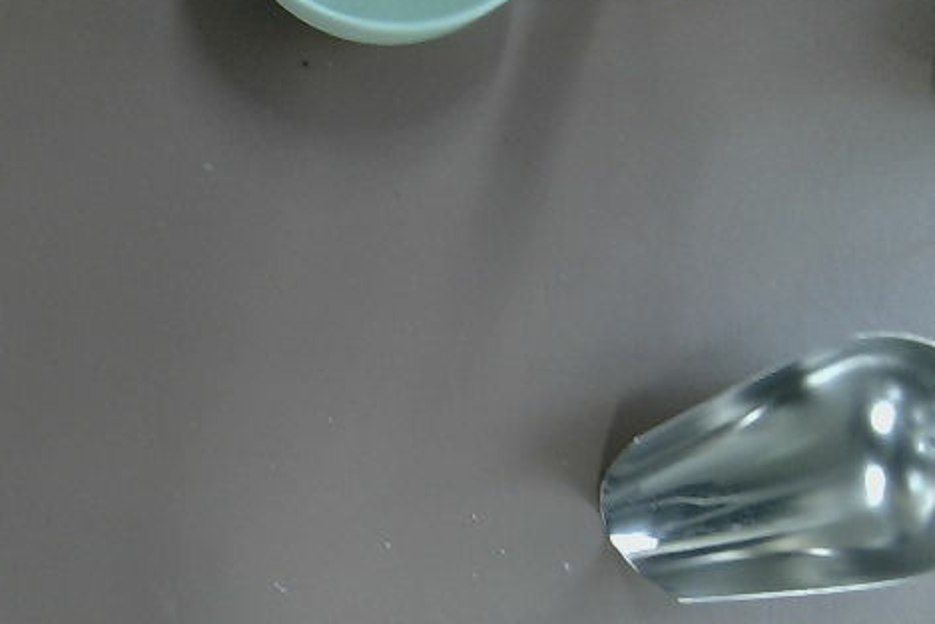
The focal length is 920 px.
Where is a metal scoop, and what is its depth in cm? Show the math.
Location: (814, 479)
Endpoints: (778, 369), (794, 592)
Apparent span = sqrt((794 - 778)^2 + (592 - 369)^2) = 224 px
Real span: about 8.9 cm
Depth = focal length * real span / apparent span = 920 * 8.9 / 224 = 36.6 cm
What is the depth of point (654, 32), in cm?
38.4
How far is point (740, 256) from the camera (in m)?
0.386
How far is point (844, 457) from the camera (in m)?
0.359
